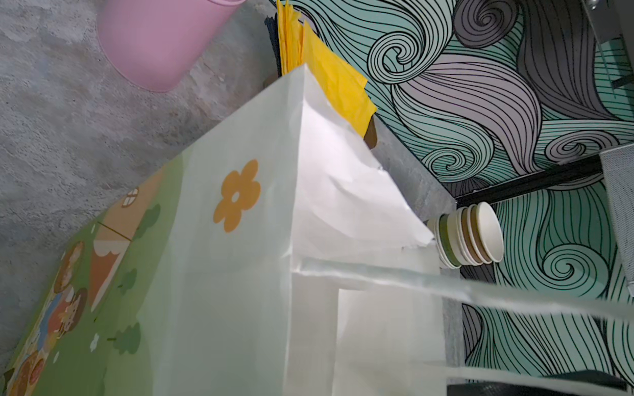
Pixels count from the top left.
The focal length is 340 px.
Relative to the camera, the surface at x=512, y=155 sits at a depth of 37.0 inches.
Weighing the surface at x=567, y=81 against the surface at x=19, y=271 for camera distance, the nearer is the surface at x=19, y=271.
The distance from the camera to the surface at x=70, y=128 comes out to 11.9 inches.
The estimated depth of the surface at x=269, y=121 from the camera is 4.8 inches.
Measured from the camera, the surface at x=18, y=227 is 9.6 inches away.
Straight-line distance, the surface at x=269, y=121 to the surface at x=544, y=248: 37.3 inches.
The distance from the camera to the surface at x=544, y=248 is 35.3 inches.
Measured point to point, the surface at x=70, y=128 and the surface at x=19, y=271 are 5.4 inches apart.
